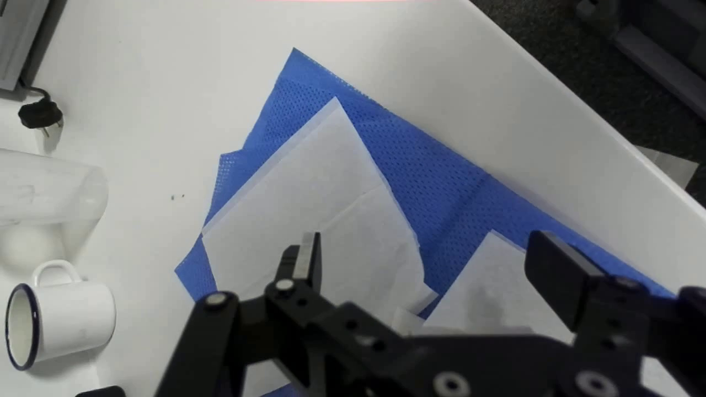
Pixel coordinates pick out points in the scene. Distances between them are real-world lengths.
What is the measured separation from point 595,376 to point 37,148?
0.78 m

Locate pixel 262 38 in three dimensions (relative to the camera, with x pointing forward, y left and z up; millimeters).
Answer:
(332, 75, 140)

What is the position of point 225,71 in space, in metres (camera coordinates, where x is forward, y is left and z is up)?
(0.358, 0.116, 0.120)

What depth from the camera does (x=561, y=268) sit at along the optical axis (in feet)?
0.43

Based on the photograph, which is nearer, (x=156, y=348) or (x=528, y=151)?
(x=528, y=151)

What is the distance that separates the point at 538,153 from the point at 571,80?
37.40 inches

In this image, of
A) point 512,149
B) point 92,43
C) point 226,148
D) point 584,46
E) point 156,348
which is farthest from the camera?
point 584,46

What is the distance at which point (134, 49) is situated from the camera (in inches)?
17.92

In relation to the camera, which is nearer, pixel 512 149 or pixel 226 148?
pixel 512 149

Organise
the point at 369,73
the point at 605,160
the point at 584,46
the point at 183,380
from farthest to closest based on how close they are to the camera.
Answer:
the point at 584,46, the point at 369,73, the point at 605,160, the point at 183,380

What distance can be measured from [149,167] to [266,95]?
19.0 centimetres

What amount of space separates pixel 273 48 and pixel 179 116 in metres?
0.14

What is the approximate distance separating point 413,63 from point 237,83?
175 millimetres

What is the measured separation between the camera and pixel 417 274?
0.749ft

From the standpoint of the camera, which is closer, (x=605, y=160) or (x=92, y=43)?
(x=605, y=160)

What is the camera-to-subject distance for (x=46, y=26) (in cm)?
61.5

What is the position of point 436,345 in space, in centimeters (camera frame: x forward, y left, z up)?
(8.3, -2.0, -3.3)

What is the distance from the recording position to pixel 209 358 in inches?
3.35

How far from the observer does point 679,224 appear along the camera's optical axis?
173 mm

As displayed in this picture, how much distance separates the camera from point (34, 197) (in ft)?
1.36

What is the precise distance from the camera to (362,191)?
254 millimetres

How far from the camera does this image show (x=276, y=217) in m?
0.30

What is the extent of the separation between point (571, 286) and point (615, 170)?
0.10 metres
